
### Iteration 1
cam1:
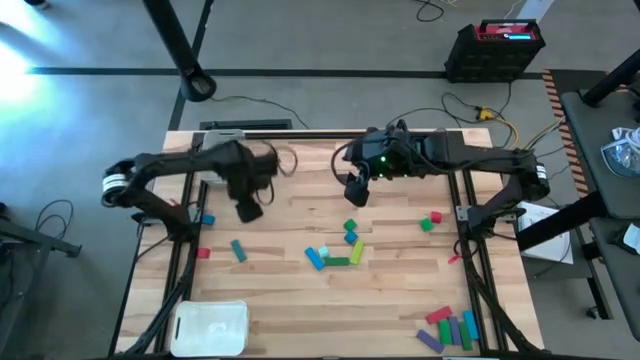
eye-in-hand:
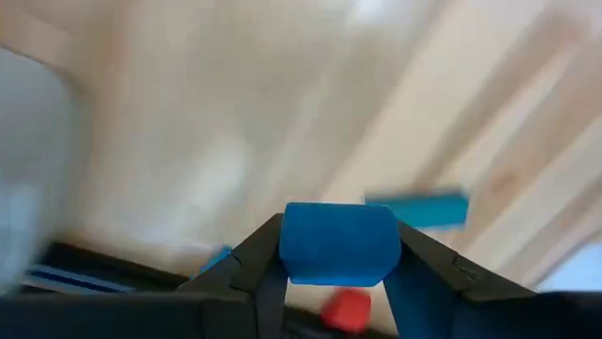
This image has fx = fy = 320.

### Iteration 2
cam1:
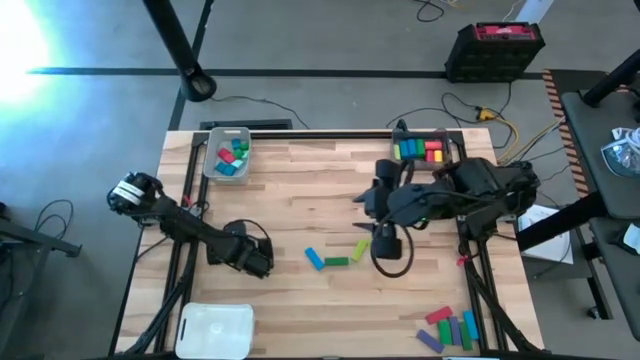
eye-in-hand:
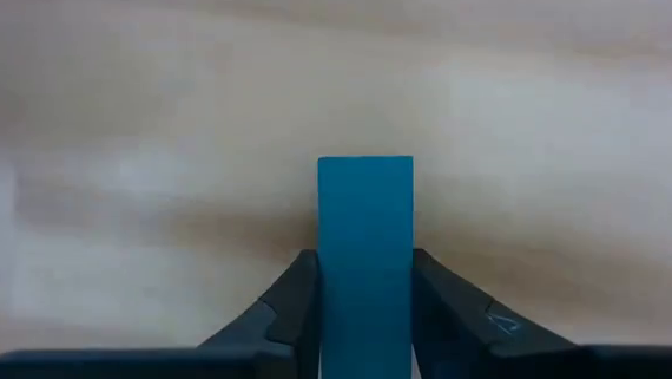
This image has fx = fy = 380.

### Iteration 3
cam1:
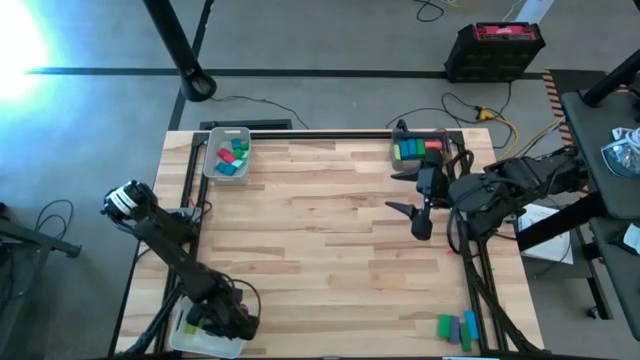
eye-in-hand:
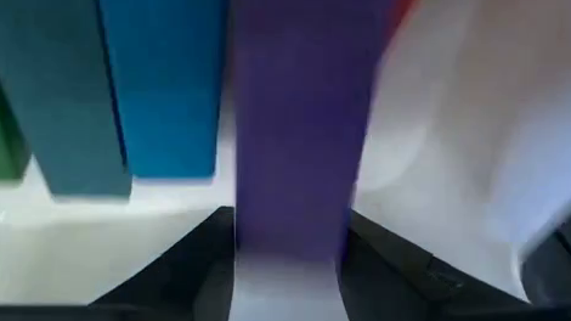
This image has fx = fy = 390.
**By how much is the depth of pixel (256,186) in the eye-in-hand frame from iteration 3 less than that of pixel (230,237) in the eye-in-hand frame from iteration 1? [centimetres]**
16

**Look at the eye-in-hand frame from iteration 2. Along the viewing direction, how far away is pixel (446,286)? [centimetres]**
8

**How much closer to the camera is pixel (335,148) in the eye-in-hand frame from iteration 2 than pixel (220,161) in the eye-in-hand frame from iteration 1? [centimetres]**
10

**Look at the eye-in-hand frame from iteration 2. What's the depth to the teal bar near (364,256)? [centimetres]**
9

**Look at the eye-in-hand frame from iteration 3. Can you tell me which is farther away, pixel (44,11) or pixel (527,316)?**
pixel (44,11)

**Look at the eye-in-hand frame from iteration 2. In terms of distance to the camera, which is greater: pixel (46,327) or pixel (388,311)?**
pixel (46,327)

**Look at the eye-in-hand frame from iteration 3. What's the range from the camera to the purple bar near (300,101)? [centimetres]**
8

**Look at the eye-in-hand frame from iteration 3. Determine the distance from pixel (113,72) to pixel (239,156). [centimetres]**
3

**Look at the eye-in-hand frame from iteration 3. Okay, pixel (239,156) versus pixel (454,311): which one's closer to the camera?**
pixel (454,311)

